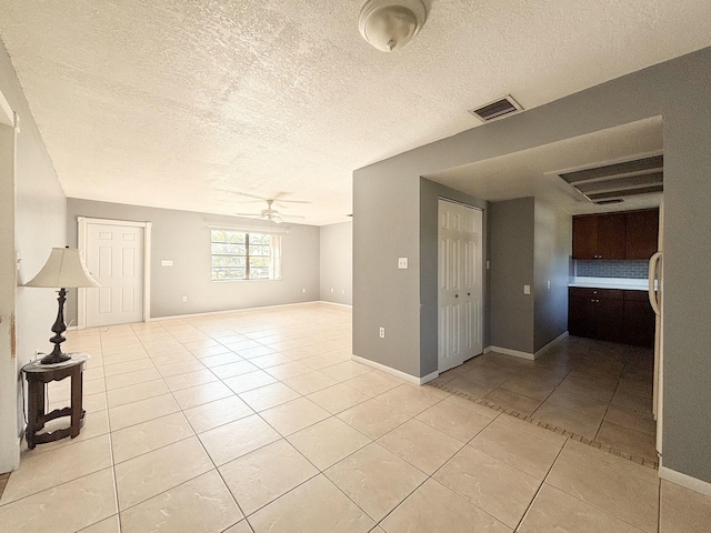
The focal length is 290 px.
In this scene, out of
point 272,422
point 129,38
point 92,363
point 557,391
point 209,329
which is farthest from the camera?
point 209,329

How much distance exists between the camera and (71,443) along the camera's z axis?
6.68 ft

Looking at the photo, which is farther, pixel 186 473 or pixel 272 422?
pixel 272 422

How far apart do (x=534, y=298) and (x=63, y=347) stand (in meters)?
6.67

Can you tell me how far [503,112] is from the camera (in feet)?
7.38

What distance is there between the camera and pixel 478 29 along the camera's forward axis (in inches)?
57.7

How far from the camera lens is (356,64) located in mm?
1746

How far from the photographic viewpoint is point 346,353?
4.08m

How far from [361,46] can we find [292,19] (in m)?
0.39

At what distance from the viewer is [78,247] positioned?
5465mm

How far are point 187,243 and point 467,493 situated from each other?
23.1 feet

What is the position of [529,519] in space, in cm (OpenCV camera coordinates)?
(87, 126, 144)

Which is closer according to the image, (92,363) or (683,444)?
(683,444)

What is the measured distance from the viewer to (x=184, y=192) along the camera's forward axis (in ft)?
16.2

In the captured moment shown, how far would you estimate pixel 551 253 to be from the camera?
4.41 m

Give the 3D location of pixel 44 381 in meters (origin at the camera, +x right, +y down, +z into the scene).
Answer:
(-2.15, 0.79, 2.00)

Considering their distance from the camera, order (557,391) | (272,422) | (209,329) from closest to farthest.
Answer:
1. (272,422)
2. (557,391)
3. (209,329)

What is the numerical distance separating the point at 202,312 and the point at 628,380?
299 inches

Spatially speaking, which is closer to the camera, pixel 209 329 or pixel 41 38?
pixel 41 38

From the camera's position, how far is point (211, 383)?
306cm

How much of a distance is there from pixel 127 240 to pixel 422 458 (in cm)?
682

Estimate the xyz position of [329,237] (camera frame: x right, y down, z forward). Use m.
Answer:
(-0.79, -0.89, 8.73)

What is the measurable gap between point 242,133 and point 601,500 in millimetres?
3636
